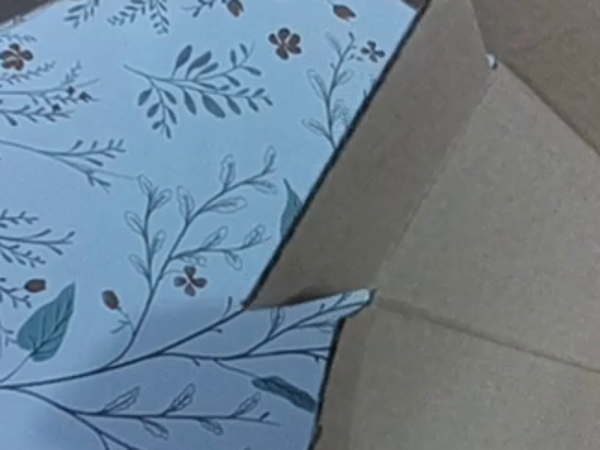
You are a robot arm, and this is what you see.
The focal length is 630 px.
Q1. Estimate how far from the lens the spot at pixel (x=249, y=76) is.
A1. Around 28.6 cm.

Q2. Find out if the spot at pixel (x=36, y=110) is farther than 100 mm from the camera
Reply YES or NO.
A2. YES

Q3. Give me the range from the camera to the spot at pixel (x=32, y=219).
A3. It's about 24.1 cm away.

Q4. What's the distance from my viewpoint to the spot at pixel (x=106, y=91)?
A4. Roughly 26.5 cm from the viewpoint.

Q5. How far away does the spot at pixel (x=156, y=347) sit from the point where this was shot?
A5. 24.1 cm.

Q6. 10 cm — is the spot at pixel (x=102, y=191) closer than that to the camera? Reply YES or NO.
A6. NO

